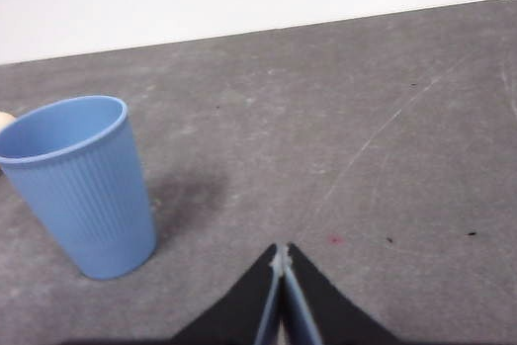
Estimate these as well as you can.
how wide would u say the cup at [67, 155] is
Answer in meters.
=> About 0.072 m.
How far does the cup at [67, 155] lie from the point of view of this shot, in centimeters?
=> About 24.6 cm.
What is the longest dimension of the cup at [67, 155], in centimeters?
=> About 12.4 cm.
